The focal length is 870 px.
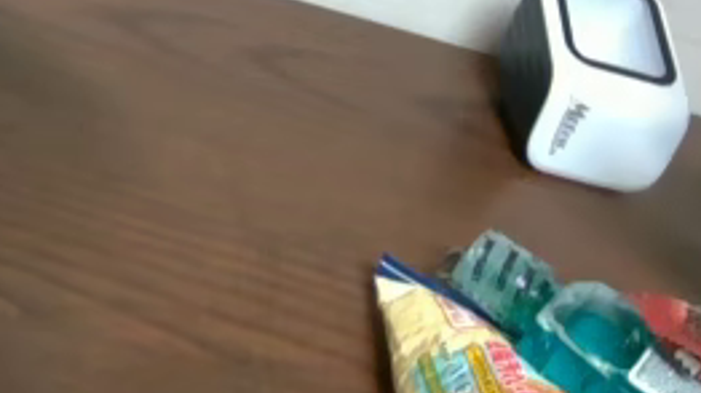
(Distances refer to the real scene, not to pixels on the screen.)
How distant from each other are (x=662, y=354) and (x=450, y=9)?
0.325 m

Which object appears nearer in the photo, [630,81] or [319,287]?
[319,287]

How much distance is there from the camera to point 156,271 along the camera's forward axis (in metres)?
0.342

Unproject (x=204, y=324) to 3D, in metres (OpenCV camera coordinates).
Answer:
(-0.057, 0.050, 0.330)

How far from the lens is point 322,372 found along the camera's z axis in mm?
335

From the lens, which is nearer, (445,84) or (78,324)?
(78,324)

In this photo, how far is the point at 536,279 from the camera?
0.376 meters

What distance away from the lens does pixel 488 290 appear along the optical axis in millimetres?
374

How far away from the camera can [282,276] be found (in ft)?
1.212

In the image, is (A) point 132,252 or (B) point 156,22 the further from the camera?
(B) point 156,22

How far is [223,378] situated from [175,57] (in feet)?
0.745

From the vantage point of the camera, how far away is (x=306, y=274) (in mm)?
377

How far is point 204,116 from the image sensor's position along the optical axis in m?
0.444

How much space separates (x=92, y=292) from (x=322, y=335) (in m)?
0.094

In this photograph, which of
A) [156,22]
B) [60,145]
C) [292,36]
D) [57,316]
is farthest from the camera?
[292,36]

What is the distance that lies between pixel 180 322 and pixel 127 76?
0.567 feet

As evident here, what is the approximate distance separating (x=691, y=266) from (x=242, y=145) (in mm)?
256

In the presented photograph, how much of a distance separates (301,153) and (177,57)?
95 mm

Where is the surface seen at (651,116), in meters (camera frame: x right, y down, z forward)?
(0.161, -0.044, 0.509)

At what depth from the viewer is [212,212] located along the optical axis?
0.386m

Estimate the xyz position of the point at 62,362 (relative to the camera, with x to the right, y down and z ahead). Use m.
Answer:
(-0.100, 0.058, 0.289)

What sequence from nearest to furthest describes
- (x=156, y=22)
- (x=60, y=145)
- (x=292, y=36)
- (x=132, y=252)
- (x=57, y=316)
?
(x=57, y=316) < (x=132, y=252) < (x=60, y=145) < (x=156, y=22) < (x=292, y=36)

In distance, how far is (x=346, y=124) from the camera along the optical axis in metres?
0.490
